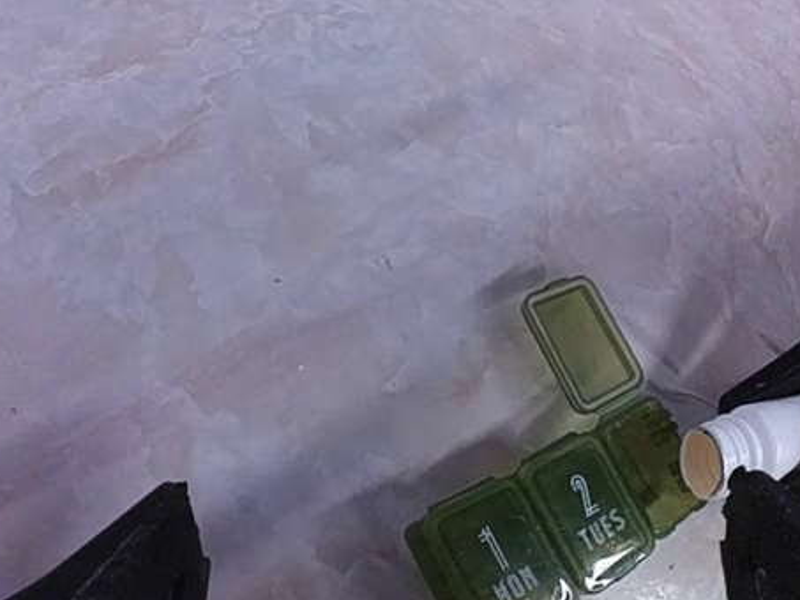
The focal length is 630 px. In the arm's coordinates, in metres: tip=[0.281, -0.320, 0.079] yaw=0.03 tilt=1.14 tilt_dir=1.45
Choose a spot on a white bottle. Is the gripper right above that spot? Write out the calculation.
White bottle: pixel (772, 438)
Spot straight below the gripper: (378, 558)
Gap right in the image: about 0.099 m
Gap up in the image: about 0.023 m
Image right, in the arm's axes = (cos(yaw), sin(yaw)) = (cos(0.03), sin(0.03)) = (1.000, 0.030)
Image up, in the arm's axes = (-sin(yaw), cos(yaw)) = (-0.030, 1.000)
Move = gap right * image right + gap up * image up = 0.099 * (1.000, 0.030) + 0.023 * (-0.030, 1.000) = (0.098, 0.026) m
New position = tip + move = (0.281, -0.320) + (0.098, 0.026) = (0.379, -0.294) m
Length of the move = sqrt(0.098^2 + 0.026^2) = 0.101 m
Lined up (within 0.02 m)? 0.101 >= 0.02, so no
